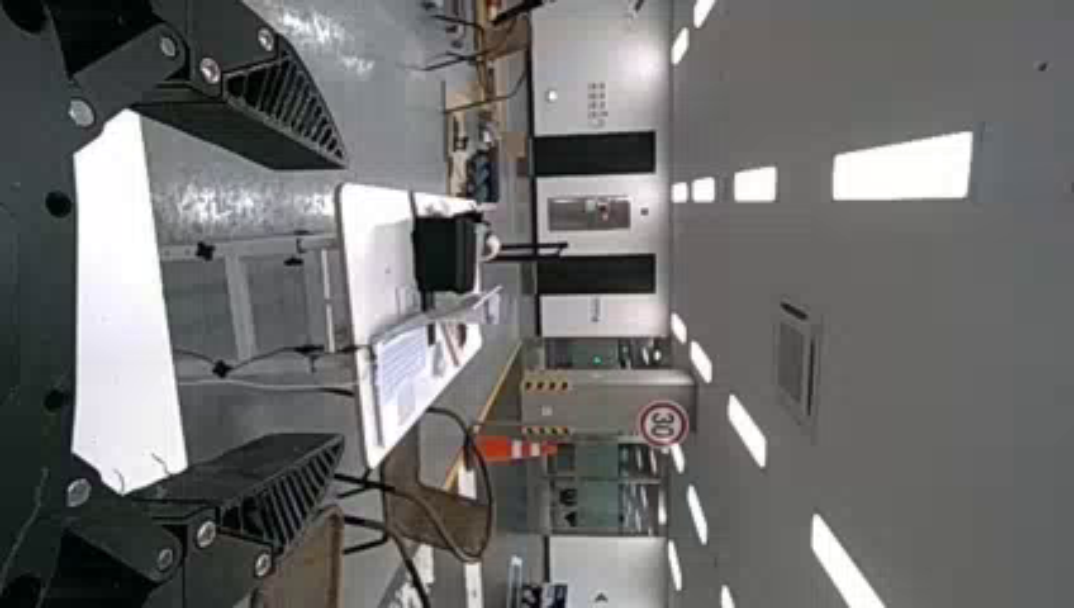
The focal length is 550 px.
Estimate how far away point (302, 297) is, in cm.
223.3
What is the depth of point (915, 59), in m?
2.615
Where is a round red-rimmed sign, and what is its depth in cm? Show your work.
Pixel: (662, 419)
Edge pixels: (639, 424), (687, 424)
Apparent size = 687 - 639 = 48 px
Actual size ~ 43.7 cm
Depth = focal length * actual size / apparent size = 550 * 43.7 / 48 = 500.7 cm
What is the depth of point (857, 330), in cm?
323.7
